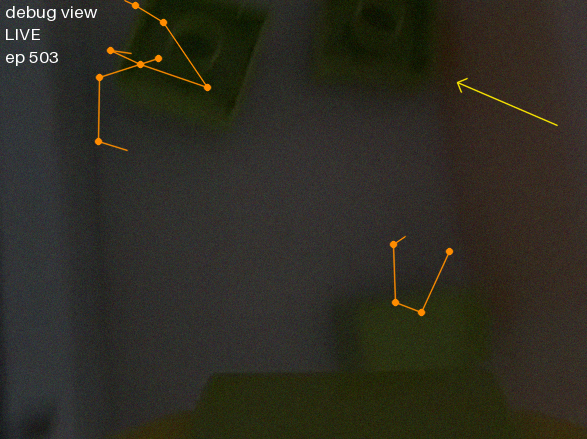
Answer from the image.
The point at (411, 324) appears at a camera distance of 7.6 in.
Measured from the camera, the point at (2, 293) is 5.5 in away.
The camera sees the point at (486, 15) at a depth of 7.7 in.
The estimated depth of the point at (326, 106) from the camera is 9.0 in.
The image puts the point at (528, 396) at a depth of 7.8 in.
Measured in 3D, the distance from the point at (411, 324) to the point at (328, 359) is 1.5 in.
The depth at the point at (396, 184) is 9.0 in.
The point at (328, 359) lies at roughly 8.8 in from the camera.
